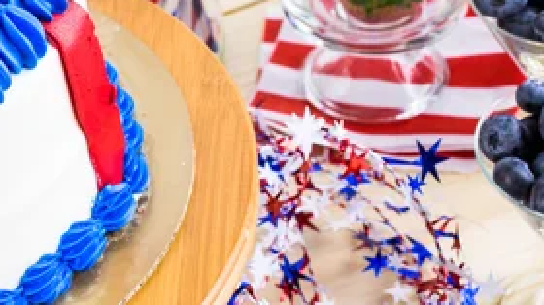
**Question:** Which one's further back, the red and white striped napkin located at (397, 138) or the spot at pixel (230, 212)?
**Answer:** red and white striped napkin located at (397, 138)

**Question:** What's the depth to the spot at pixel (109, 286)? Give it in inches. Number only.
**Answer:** 30.0

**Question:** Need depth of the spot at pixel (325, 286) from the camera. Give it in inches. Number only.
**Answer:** 34.8

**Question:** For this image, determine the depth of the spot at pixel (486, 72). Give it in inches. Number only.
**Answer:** 37.8

